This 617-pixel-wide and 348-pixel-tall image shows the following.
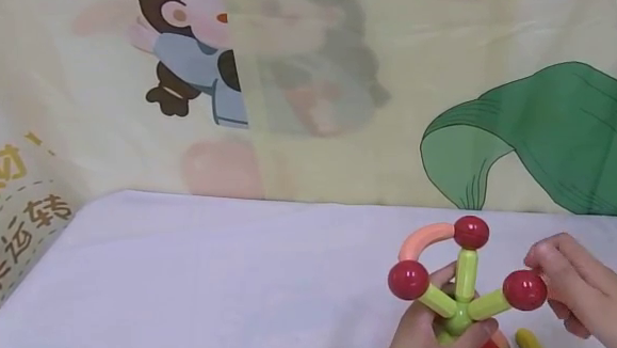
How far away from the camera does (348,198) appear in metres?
0.71

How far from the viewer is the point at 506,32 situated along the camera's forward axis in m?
0.47

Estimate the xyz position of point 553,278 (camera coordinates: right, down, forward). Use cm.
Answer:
(19.4, 9.3, 38.6)

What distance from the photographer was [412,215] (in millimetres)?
696

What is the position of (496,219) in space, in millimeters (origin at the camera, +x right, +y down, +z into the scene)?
(249, 69, 648)

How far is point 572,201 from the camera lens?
0.63m

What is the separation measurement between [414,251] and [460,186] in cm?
23.4

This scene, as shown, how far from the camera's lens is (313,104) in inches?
22.89

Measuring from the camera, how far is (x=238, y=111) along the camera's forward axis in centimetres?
61.9

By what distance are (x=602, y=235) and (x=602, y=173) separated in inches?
3.52

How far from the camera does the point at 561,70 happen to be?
1.611 ft

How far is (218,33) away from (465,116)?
0.948 ft

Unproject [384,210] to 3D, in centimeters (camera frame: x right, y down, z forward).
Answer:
(10.7, 5.6, 70.5)

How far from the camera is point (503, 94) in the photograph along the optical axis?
1.717 feet

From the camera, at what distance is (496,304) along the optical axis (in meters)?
0.44

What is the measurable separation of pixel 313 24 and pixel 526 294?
338 millimetres

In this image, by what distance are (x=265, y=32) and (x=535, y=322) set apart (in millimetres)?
442

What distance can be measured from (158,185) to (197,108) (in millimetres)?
178
